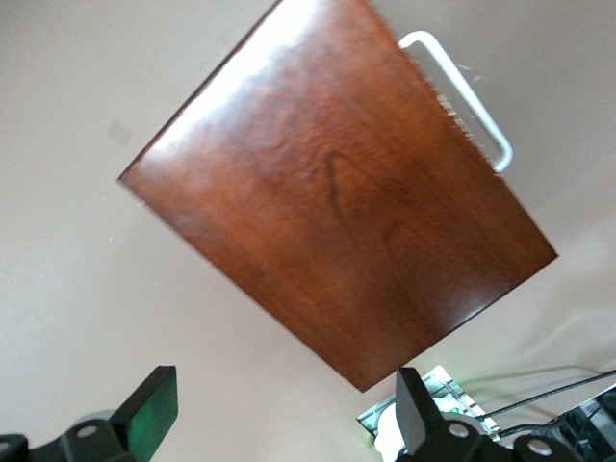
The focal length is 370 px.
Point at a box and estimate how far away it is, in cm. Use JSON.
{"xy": [337, 182], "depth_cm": 33.4}
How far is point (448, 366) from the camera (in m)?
0.676
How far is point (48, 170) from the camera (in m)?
0.543
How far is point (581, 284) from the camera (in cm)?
61.2
